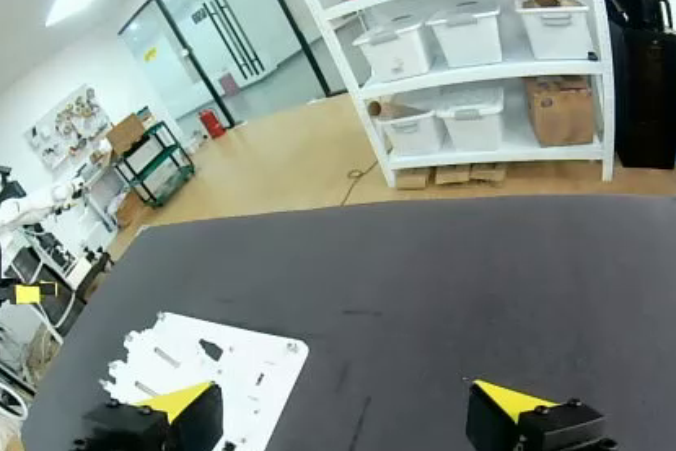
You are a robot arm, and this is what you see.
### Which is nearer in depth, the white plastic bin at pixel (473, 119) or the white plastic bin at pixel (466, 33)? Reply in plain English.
I'd say the white plastic bin at pixel (466, 33).

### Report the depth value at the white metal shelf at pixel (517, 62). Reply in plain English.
Roughly 101 centimeters from the viewpoint.

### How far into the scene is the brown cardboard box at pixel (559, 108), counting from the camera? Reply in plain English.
Around 109 centimeters.

